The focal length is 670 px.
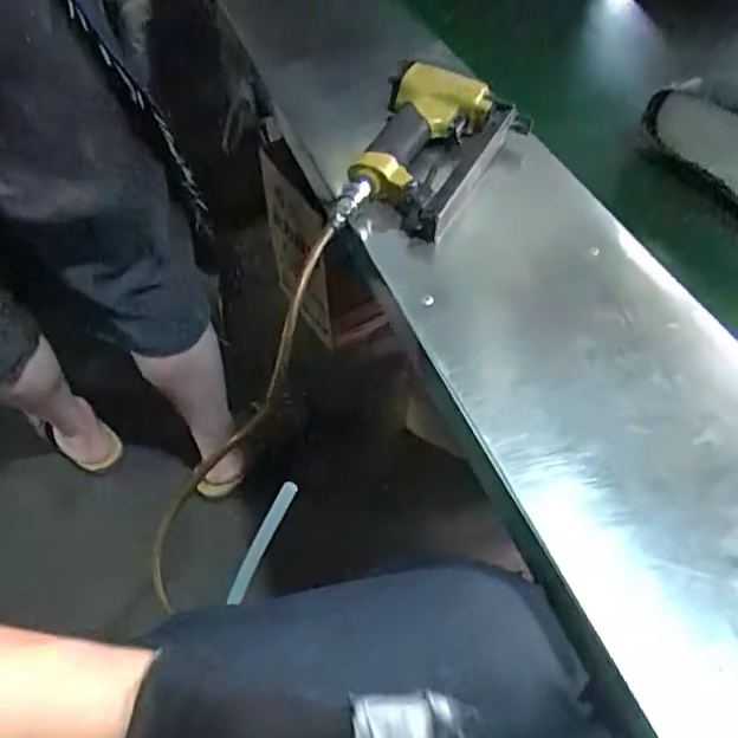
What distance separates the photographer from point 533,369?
49.2cm

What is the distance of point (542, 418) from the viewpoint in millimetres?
465

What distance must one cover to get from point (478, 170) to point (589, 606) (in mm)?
395

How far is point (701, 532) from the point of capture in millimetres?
413

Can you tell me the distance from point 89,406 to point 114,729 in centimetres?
89.6

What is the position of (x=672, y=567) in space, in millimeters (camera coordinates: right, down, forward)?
(182, 119, 403)

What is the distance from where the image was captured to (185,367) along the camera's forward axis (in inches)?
40.14

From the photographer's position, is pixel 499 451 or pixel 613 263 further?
pixel 613 263

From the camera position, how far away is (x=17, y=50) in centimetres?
71.0

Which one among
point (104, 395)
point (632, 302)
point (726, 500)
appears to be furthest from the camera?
point (104, 395)

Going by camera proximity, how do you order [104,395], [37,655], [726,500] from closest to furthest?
[37,655], [726,500], [104,395]

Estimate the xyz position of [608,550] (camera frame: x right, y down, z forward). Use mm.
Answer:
(147, 111, 413)

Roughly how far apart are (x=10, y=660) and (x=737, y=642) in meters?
0.375

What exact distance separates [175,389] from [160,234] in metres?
0.342

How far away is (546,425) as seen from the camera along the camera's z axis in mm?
462

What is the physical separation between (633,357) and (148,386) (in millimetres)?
820

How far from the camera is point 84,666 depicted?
30.8cm

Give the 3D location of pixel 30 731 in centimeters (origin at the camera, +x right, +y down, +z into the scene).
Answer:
(-14.8, 15.8, 29.3)

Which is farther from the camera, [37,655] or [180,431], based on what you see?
[180,431]

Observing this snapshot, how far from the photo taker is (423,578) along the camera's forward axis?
437 mm

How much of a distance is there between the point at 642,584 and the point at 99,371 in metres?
0.860

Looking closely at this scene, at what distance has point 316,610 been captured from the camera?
440 mm

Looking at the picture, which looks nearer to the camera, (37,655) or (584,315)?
(37,655)
